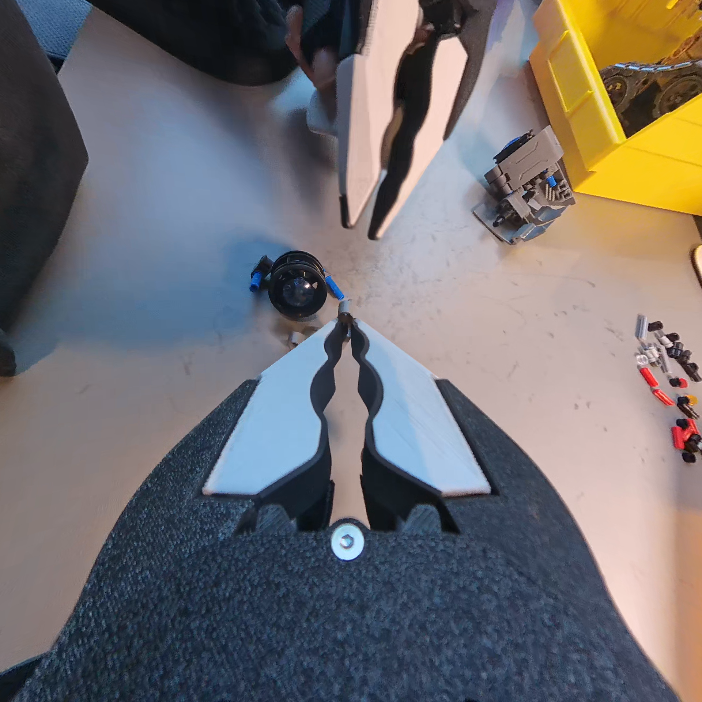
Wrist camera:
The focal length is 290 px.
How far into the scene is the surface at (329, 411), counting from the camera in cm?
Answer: 16
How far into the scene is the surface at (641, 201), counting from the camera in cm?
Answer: 30
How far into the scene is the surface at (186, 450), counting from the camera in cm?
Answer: 7
